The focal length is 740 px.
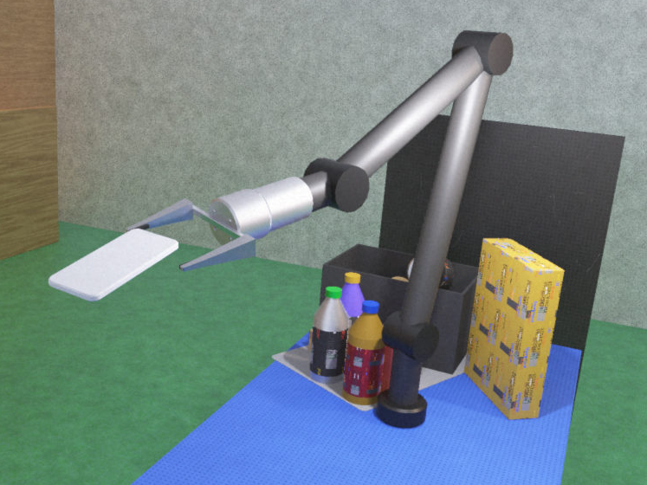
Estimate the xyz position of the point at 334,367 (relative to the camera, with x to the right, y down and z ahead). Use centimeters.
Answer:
(2.1, 23.4, 138.4)

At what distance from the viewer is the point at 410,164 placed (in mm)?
1990

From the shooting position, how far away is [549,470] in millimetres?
1166

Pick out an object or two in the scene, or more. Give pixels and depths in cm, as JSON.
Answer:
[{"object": "box", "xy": [513, 326], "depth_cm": 130.0}, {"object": "bottle", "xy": [329, 339], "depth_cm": 136.6}, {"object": "phone", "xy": [113, 264], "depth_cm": 83.6}]

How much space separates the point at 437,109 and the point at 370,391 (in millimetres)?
514

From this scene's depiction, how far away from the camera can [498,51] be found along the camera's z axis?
1154 millimetres

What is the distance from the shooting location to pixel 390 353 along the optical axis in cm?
133.9

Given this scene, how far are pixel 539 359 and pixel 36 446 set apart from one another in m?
1.723

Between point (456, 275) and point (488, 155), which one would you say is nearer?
point (456, 275)

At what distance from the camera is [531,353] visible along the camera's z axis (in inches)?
50.53

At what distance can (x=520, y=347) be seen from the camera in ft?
4.186

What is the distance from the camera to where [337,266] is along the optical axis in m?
1.603

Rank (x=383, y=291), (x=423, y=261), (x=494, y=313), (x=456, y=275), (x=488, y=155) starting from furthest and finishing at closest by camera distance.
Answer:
(x=488, y=155), (x=456, y=275), (x=383, y=291), (x=494, y=313), (x=423, y=261)

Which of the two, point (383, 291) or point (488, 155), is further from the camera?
point (488, 155)

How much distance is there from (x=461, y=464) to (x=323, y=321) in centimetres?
35.7

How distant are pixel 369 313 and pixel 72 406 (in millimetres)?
1684

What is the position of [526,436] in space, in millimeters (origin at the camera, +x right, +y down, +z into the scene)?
(348, 332, 1265)

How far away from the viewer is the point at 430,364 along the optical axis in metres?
1.488
